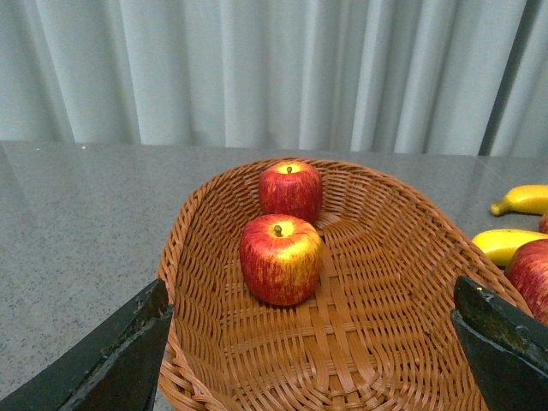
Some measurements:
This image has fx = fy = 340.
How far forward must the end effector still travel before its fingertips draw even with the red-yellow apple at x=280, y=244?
5.3 inches
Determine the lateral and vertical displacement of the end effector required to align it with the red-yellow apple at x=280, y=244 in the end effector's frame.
left by 0.1 inches, down by 3.2 inches
